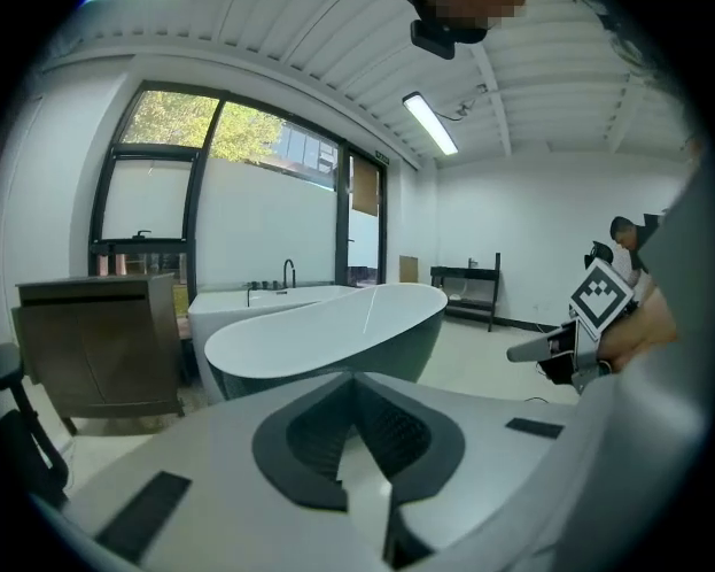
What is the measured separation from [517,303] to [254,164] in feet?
16.818

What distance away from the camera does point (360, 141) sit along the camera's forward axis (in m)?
2.745

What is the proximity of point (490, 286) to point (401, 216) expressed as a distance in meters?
2.414

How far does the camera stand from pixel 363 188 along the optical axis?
10.278ft

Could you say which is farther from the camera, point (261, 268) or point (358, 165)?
point (358, 165)

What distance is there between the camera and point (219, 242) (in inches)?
64.20

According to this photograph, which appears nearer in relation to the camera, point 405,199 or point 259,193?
point 259,193

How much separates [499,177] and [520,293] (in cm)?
258.7

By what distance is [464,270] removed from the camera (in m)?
2.958

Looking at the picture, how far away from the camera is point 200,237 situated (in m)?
1.472

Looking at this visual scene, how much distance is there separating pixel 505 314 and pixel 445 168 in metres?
3.761

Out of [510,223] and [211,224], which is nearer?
[211,224]

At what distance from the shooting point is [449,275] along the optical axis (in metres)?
3.157

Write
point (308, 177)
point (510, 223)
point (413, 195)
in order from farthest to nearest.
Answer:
point (413, 195) > point (510, 223) > point (308, 177)

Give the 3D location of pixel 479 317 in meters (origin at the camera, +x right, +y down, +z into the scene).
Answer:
(2.667, 0.703, 3.330)

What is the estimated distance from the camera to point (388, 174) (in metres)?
3.550

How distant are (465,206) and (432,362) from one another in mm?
3601

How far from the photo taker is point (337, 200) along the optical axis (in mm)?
2748

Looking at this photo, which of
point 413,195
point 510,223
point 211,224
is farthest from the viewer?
point 413,195

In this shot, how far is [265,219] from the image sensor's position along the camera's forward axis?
1983mm

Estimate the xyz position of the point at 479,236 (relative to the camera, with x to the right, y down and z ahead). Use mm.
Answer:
(2701, -1105, 3311)

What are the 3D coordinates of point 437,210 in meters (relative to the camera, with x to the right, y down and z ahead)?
(1.988, -1.861, 3.867)

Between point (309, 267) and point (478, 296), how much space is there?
344.4 centimetres
